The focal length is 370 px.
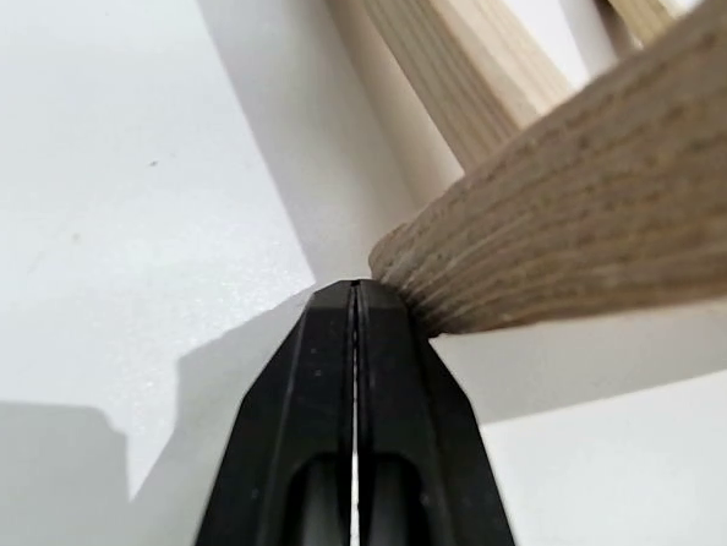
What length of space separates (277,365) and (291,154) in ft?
0.253

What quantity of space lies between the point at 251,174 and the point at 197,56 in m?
0.044

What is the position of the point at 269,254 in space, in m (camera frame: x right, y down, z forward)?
(-0.027, -0.005, 0.105)

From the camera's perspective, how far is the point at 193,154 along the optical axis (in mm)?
108

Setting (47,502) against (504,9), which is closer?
(47,502)

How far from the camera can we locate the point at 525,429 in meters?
0.113

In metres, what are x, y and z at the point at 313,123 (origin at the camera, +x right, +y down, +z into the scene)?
(-0.017, -0.050, 0.126)

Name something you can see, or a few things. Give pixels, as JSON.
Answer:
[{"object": "seat board", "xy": [580, 209]}]

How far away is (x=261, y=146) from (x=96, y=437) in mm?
88

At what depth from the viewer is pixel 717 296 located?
1.69 inches

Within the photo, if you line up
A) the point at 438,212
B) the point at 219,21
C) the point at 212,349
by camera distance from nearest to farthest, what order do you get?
the point at 438,212, the point at 212,349, the point at 219,21

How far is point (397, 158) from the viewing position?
133mm

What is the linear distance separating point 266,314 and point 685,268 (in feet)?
0.281

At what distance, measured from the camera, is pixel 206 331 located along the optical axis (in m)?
0.093

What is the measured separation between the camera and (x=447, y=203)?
6.8 cm

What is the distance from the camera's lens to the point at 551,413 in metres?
0.119

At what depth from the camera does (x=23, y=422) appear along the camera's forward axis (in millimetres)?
74

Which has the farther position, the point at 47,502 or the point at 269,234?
the point at 269,234
